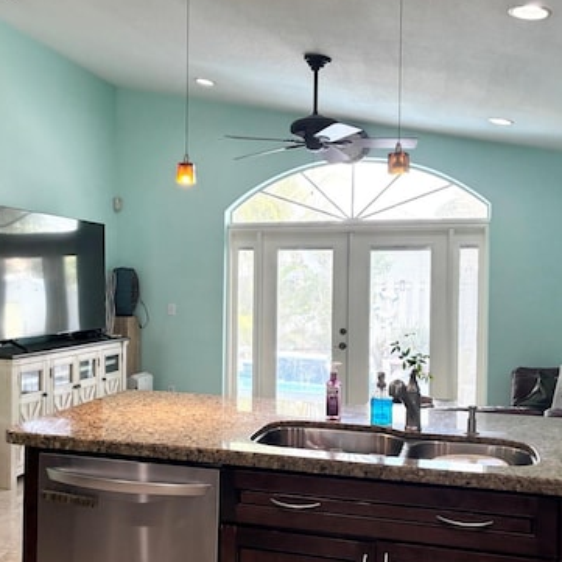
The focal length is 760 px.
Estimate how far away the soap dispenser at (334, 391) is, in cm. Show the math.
Endpoints: (333, 362), (333, 420)
True span: about 21.6 cm
Span in pixels = 420 - 362 = 58 px
Distance = focal length * true span / span in pixels = 760 * 21.6 / 58 = 283.0 cm
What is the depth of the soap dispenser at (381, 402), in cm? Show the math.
Endpoints: (382, 371), (380, 426)
True span: about 19.5 cm
Span in pixels = sqrt((382 - 380)^2 + (426 - 371)^2) = 55 px
Distance = focal length * true span / span in pixels = 760 * 19.5 / 55 = 269.5 cm
